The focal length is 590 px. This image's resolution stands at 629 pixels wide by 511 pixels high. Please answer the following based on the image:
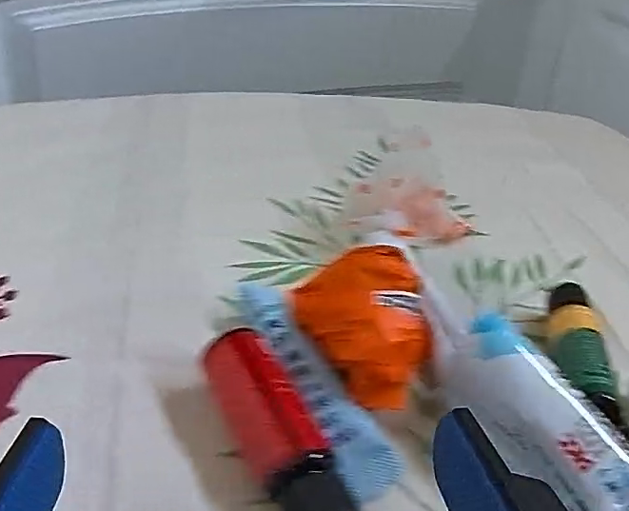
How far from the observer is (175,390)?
18.9 centimetres

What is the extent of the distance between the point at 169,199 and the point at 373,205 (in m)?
0.104

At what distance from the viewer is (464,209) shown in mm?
308

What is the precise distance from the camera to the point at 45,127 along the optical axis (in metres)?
0.349

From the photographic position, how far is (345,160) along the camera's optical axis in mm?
341

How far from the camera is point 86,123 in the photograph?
1.173 feet

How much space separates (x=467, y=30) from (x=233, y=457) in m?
0.763

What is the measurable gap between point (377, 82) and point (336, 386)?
2.108 ft

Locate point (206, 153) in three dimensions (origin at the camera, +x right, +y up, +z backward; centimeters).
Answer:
(-6.2, 5.9, -33.1)

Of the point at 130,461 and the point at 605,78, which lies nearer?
the point at 130,461

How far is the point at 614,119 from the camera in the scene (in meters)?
0.740

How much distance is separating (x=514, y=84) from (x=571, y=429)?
838mm

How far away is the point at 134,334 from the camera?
20.8 cm

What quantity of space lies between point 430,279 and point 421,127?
0.566ft

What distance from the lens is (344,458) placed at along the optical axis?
0.551 ft

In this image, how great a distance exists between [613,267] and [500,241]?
0.215ft

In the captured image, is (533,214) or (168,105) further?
(168,105)

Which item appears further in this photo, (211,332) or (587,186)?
(587,186)

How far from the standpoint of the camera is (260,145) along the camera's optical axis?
13.67 inches

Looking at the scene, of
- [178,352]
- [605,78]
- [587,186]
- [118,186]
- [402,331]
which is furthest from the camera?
[605,78]

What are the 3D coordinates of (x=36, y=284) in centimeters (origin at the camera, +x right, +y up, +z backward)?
(-11.5, -1.2, -22.4)

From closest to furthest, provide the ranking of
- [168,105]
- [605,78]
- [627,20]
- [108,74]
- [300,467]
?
[300,467]
[168,105]
[108,74]
[627,20]
[605,78]

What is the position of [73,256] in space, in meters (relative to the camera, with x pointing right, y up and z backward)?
(-0.105, 0.000, -0.242)
